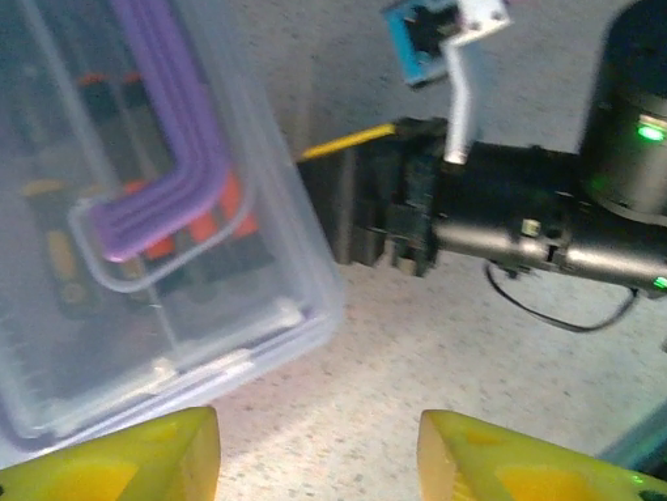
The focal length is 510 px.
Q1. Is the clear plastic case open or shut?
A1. The clear plastic case is shut.

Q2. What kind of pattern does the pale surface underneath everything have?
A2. It has a speckled pattern of small dark flecks.

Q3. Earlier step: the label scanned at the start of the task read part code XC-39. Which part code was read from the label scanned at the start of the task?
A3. Part code XC-39

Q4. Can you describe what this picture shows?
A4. A black robot arm with small green lights reaches toward a clear plastic case with a purple handle on a speckled surface, with two yellow gripper fingers at the bottom edge.

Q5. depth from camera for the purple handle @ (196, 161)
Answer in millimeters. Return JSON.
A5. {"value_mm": 183}

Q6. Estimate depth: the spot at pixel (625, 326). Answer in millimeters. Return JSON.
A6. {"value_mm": 416}

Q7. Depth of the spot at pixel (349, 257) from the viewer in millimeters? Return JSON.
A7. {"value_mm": 254}

